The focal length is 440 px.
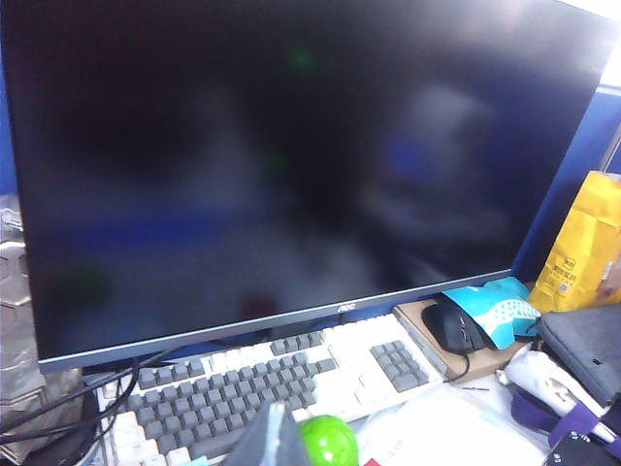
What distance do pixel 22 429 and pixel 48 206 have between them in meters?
0.26

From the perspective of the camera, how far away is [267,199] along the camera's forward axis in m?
0.38

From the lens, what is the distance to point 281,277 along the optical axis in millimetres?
435

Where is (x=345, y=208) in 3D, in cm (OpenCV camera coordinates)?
(2.7, -2.5, 43.1)

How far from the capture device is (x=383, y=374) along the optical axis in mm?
625

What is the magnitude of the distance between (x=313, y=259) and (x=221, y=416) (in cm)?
22.1

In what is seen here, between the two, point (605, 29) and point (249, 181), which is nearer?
point (249, 181)

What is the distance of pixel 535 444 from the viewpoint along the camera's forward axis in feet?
1.98

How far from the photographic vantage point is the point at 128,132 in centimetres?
29.4

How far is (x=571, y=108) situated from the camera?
54.2cm

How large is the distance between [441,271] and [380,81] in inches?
11.47

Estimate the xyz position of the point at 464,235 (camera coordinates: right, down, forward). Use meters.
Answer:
(0.187, 0.002, 0.565)

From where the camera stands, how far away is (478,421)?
2.028 feet

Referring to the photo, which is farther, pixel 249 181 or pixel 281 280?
pixel 281 280

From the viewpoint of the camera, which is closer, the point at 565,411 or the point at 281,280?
the point at 281,280

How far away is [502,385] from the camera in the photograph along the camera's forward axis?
2.308 ft

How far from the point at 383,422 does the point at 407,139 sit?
1.245 ft

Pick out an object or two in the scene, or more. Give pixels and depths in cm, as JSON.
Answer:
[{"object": "keyboard", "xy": [263, 383], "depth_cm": 55.6}]
